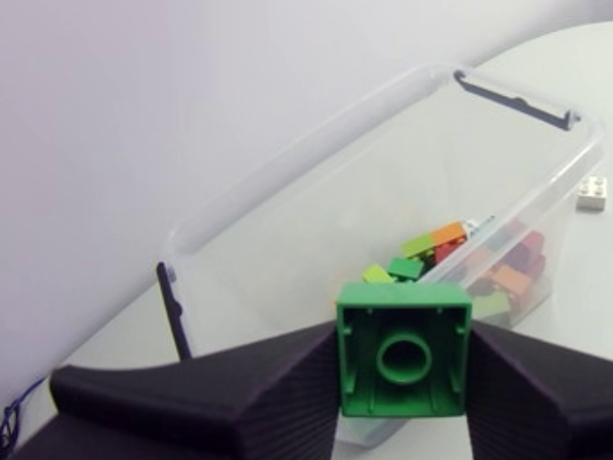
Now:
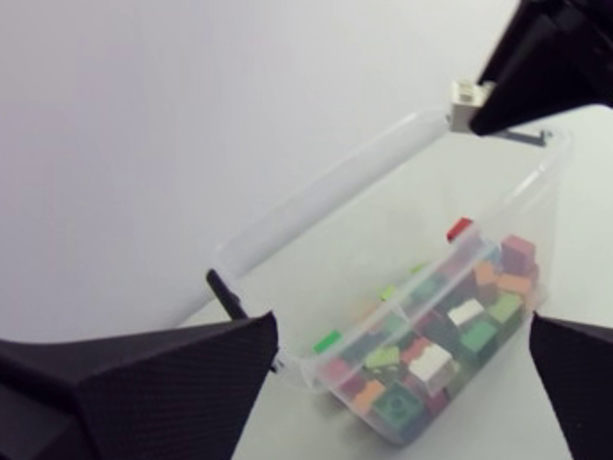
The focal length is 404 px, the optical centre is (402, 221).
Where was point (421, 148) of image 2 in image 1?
[422, 105]
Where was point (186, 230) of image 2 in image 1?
[169, 176]
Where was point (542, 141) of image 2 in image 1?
[566, 125]
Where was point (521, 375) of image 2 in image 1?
hidden
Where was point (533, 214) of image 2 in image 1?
[544, 219]
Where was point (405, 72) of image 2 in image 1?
[422, 3]
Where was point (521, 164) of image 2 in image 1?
[538, 146]
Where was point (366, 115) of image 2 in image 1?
[373, 49]
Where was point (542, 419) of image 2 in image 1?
hidden
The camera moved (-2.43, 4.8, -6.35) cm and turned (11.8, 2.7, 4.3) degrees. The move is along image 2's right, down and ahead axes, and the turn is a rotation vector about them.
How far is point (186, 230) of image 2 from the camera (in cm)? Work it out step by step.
Same point in image 1: (169, 176)
Lens distortion: too large to triangulate
Depth by eye: about 53.0 cm
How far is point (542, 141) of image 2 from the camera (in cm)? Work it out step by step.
Same point in image 1: (566, 125)
Lens distortion: too large to triangulate
Depth by eye: about 33.4 cm
